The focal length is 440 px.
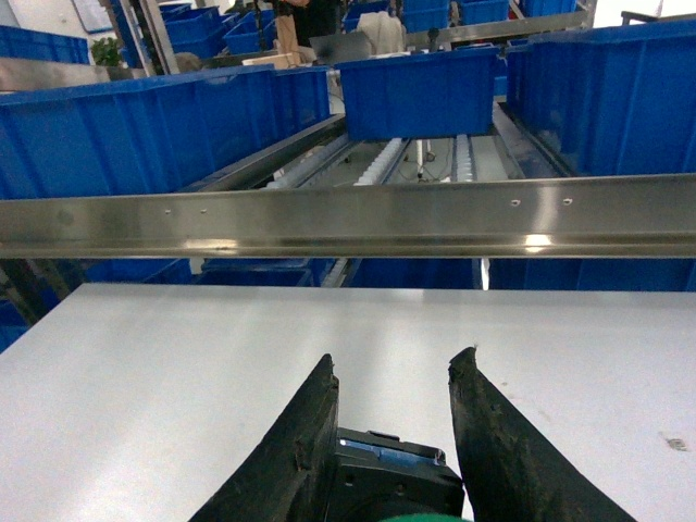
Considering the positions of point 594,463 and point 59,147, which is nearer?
point 594,463

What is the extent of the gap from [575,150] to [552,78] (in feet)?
0.644

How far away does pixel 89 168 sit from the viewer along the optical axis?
2.014 ft

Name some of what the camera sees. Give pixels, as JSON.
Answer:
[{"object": "green button", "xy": [405, 519]}]

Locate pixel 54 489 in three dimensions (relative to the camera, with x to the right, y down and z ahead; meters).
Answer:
(-0.306, 0.228, 0.441)

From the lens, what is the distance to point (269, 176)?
2.834ft

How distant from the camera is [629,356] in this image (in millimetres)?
490

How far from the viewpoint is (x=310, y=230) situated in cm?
57.5

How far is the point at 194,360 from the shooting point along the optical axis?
1.877 ft

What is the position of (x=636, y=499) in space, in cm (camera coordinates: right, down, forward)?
(23.9, 19.8, 36.6)

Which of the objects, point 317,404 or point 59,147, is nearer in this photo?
point 317,404

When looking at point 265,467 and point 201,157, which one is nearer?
point 265,467

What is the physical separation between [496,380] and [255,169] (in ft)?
1.793

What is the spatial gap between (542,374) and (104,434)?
0.497 meters

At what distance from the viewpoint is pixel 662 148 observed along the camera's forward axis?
1.540ft

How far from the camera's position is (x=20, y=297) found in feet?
3.154

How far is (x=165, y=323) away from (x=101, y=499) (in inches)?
10.44

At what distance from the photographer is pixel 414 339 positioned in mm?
552
